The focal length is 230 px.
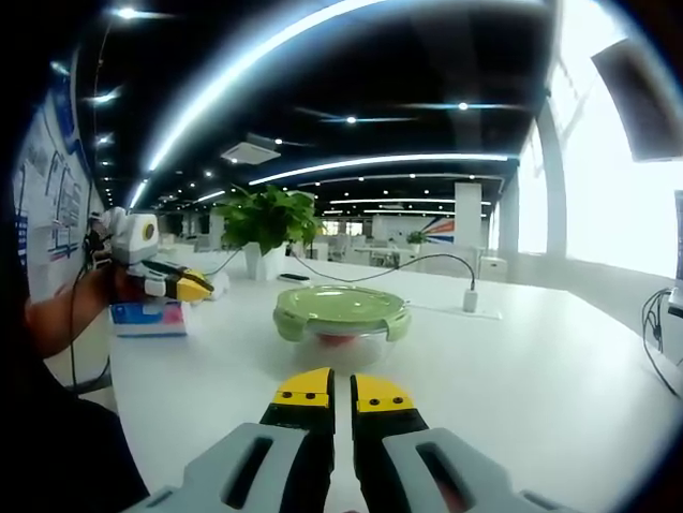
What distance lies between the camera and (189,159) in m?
3.921

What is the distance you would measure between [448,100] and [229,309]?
132.00 inches

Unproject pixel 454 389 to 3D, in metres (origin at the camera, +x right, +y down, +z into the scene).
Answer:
(0.121, 0.144, 0.194)

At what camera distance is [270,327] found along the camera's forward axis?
35.2 cm

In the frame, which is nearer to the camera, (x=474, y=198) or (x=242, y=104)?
(x=242, y=104)

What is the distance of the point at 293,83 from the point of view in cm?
230.8

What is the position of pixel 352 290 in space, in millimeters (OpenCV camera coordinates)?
(16, 51, 340)

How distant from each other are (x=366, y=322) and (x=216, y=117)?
4048 millimetres

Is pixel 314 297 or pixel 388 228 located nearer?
pixel 314 297

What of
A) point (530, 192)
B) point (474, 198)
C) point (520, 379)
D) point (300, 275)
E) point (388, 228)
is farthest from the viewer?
point (388, 228)

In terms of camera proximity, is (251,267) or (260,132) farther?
(260,132)

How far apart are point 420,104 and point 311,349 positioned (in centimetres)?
339.0

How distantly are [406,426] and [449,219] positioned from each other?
5.529m

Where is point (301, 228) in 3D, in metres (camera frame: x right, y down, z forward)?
(-0.124, -0.089, 0.699)

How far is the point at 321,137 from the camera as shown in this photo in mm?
3730

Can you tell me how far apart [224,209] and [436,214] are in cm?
515.5

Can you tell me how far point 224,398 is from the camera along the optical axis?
16.5 centimetres

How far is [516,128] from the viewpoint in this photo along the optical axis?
2.320m

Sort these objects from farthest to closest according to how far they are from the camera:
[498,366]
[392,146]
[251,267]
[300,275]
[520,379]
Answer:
[392,146]
[300,275]
[251,267]
[498,366]
[520,379]

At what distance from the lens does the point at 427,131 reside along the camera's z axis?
10.300ft

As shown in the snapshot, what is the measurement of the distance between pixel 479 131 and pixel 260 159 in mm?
4126

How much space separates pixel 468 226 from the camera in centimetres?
432.7

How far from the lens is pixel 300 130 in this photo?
3.476 m
